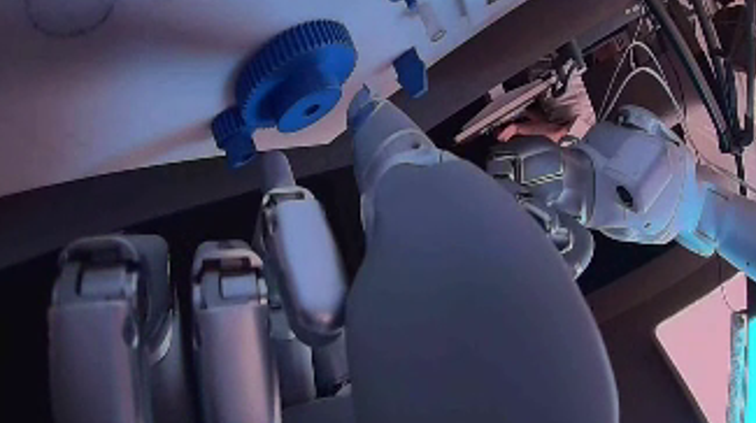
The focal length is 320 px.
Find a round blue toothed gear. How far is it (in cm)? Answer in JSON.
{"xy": [296, 77], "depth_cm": 13.3}
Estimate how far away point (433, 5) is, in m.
0.162
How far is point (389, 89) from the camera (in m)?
0.261
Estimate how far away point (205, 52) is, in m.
0.102
